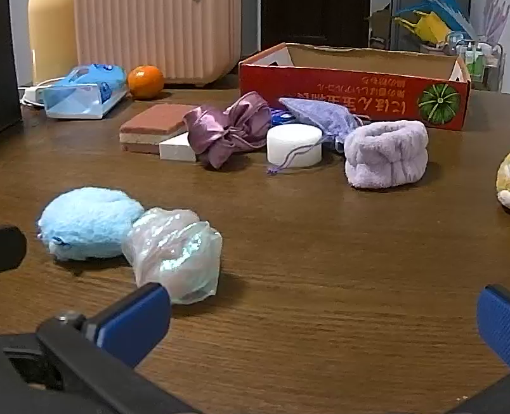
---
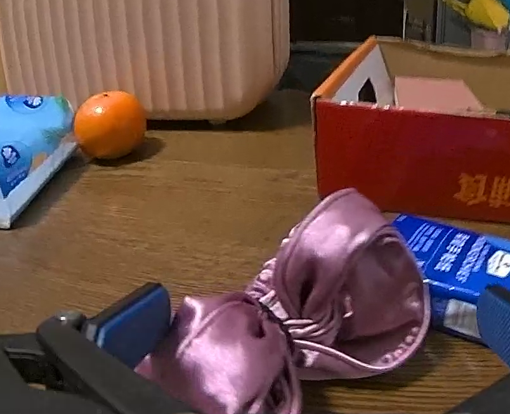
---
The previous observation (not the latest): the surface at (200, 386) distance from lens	24.5 centimeters
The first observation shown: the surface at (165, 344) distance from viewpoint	27.4 centimeters
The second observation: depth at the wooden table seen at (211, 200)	31.9 centimeters
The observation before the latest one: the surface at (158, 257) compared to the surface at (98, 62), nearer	The surface at (158, 257)
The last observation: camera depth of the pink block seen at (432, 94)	39.4 centimeters
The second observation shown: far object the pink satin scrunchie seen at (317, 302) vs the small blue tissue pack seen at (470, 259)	The small blue tissue pack
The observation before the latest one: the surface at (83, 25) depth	81.0 centimeters
